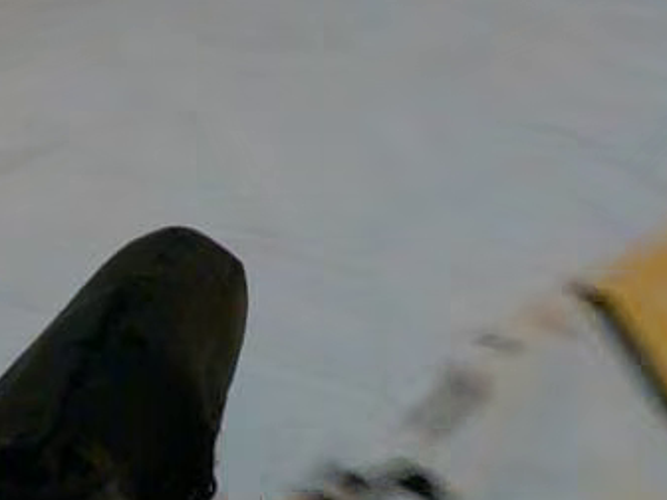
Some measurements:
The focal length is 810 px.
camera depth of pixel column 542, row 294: 9.8 in
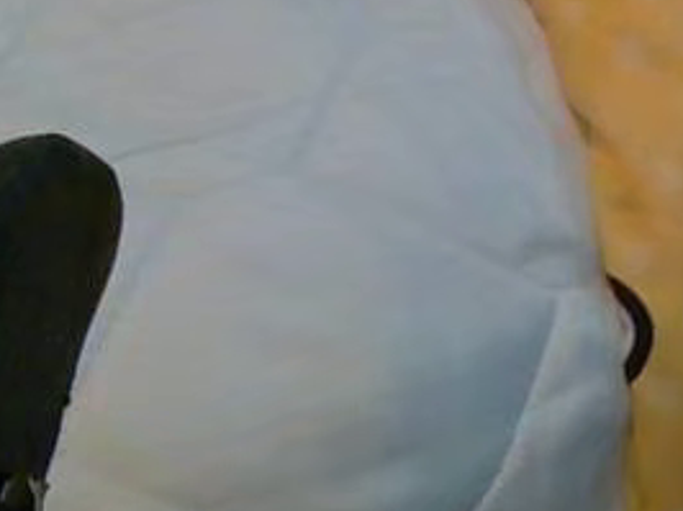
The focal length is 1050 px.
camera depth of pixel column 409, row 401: 12.2 in
